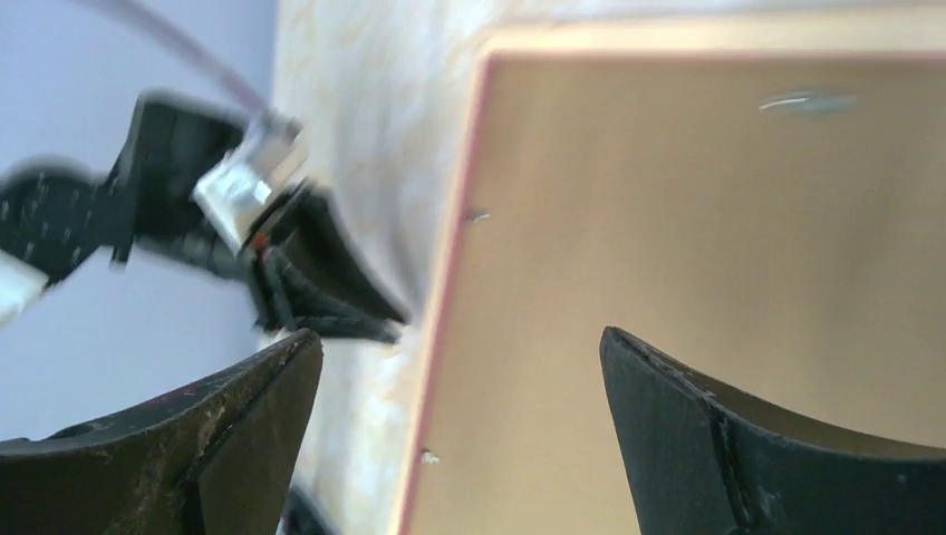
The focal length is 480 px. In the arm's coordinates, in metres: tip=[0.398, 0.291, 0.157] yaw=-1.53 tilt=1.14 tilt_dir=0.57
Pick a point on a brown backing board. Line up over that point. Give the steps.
Brown backing board: pixel (704, 222)
Where the gripper would land: (666, 318)
Error right in the picture ≈ 0.020 m
Error up in the picture ≈ 0.046 m
Picture right, in the arm's axes = (cos(yaw), sin(yaw)) = (cos(-1.53), sin(-1.53)) = (0.041, -0.999)
Picture up, in the arm's axes = (-sin(yaw), cos(yaw)) = (0.999, 0.041)
Move = error right · picture right + error up · picture up = 0.020 · (0.041, -0.999) + 0.046 · (0.999, 0.041) = (0.047, -0.018) m
Goal = tip + move = (0.398, 0.291) + (0.047, -0.018) = (0.445, 0.273) m
Length of the move = √(0.047² + (-0.018)²) = 0.050 m
Lined up before the move (within 0.02 m)? 0.050 ≥ 0.02, so no
